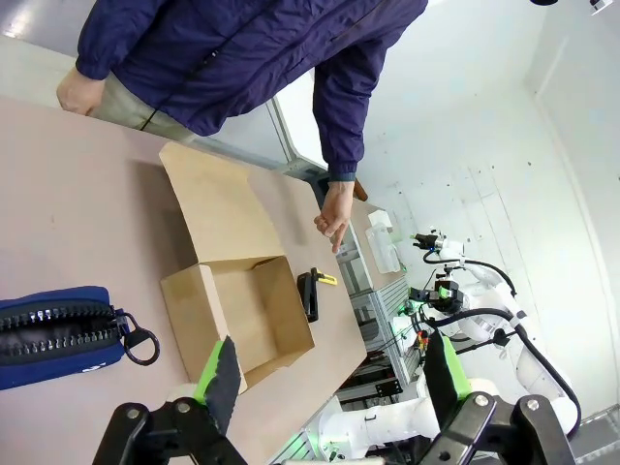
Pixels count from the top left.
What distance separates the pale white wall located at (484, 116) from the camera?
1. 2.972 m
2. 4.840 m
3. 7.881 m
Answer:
1
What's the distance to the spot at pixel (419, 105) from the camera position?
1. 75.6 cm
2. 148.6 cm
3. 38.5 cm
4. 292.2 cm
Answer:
4
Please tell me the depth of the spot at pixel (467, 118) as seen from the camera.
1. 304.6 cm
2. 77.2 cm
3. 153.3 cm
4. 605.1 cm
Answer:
1
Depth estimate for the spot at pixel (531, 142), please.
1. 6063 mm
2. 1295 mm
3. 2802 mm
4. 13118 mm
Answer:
3
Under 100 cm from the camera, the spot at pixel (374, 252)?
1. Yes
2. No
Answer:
2
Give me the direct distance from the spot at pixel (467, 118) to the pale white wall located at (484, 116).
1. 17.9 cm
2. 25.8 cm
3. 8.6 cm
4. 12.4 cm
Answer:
1
